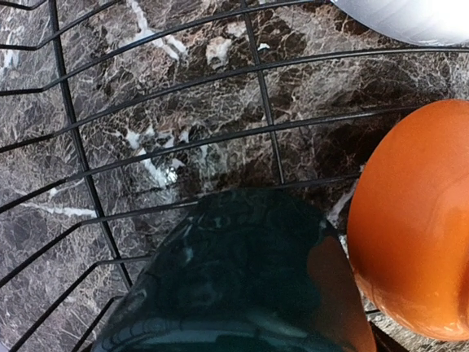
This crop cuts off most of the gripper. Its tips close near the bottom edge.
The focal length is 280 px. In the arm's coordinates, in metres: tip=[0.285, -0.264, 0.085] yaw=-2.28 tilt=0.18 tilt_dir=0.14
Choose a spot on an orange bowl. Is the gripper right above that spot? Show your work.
Orange bowl: pixel (425, 232)
Where the gripper would land: (256, 253)
Gap right in the picture: about 0.060 m
Gap up in the picture: about 0.044 m
Picture right, in the arm's axes = (cos(yaw), sin(yaw)) = (cos(-2.28), sin(-2.28)) = (-0.651, -0.759)
Picture up, in the arm's axes = (-sin(yaw), cos(yaw)) = (0.759, -0.651)
Move = gap right * picture right + gap up * picture up = 0.060 * (-0.651, -0.759) + 0.044 * (0.759, -0.651) = (-0.006, -0.074) m
Goal = tip + move = (0.285, -0.264) + (-0.006, -0.074) = (0.279, -0.338) m
Length of the move = sqrt((-0.006)^2 + (-0.074)^2) = 0.074 m
Lined up (within 0.02 m)? 0.074 >= 0.02, so no
